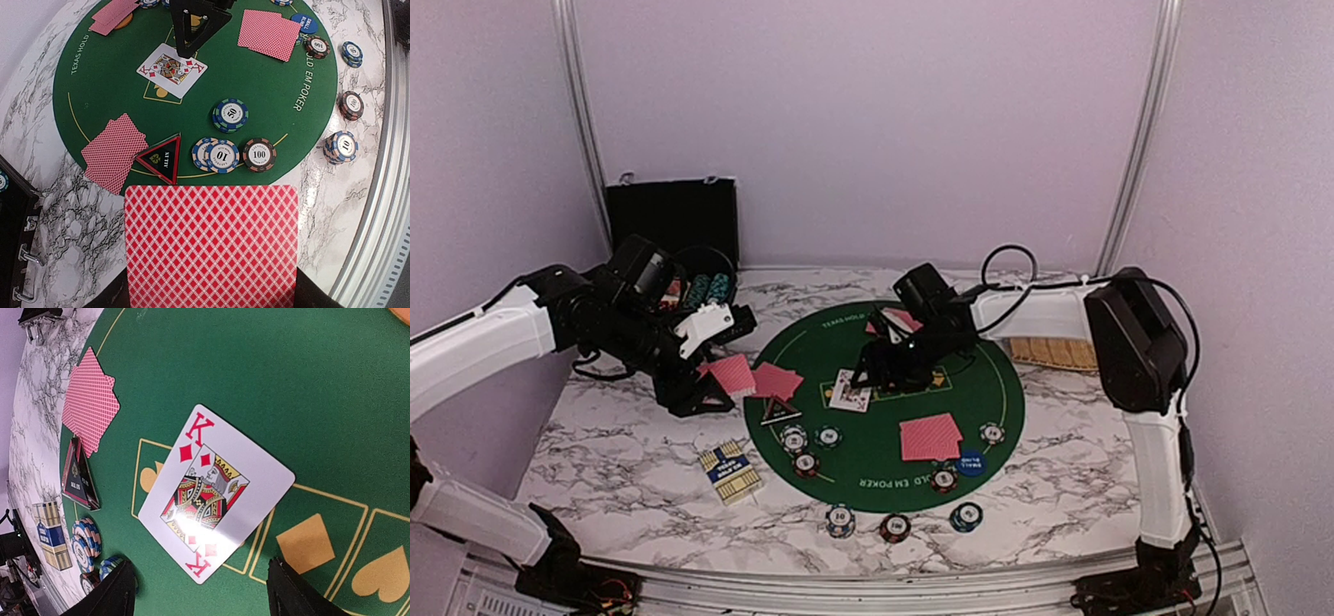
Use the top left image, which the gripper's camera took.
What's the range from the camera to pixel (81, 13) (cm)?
33.3cm or so.
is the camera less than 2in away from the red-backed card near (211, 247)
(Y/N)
N.
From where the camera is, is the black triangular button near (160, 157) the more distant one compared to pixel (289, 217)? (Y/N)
Y.
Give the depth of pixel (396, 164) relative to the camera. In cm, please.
Around 25.2cm.
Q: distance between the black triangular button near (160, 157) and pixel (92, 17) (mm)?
Best guess: 331mm.
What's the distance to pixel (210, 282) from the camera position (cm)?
6.8cm, roughly.
